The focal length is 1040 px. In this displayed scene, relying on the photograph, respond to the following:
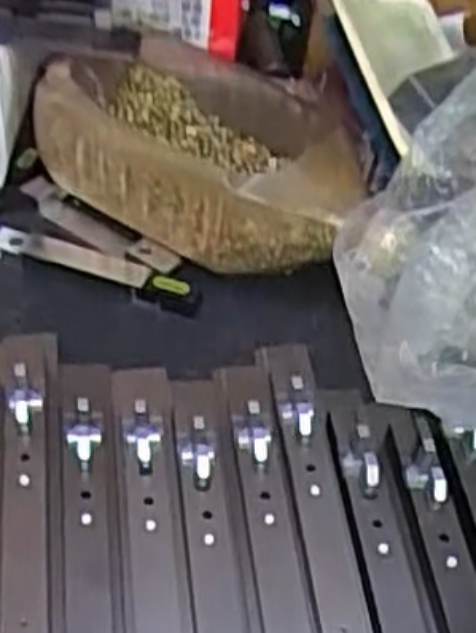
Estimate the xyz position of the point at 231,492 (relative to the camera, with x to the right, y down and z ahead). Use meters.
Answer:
(-0.003, 0.072, 0.418)

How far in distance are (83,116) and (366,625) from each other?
29.3cm

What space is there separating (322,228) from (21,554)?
21.9 centimetres

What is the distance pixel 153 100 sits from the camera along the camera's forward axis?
23.96 inches

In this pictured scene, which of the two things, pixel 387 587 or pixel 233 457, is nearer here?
pixel 387 587

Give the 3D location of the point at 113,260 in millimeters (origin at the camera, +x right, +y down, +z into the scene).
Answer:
(-63, -28, 539)

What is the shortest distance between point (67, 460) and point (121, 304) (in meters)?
0.12

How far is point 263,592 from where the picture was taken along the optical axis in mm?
385

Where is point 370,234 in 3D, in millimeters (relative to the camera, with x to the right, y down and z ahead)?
(59, -36, 476)

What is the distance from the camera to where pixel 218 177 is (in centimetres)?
50.5

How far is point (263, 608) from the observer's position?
38.0 cm

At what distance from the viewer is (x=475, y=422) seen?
436 mm

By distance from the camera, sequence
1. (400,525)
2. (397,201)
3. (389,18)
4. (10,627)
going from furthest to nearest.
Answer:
(389,18)
(397,201)
(400,525)
(10,627)

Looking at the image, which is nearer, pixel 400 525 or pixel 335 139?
pixel 400 525

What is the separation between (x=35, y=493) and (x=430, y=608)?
0.16 metres

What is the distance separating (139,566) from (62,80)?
264 millimetres

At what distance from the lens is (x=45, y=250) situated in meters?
0.54

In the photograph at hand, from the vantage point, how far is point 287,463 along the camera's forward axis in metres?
0.43

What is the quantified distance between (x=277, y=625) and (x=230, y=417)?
0.11m

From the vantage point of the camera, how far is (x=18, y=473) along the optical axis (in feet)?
1.36

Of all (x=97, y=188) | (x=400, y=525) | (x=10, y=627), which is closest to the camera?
(x=10, y=627)

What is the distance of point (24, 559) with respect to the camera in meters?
0.39

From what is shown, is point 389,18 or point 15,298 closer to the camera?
point 15,298
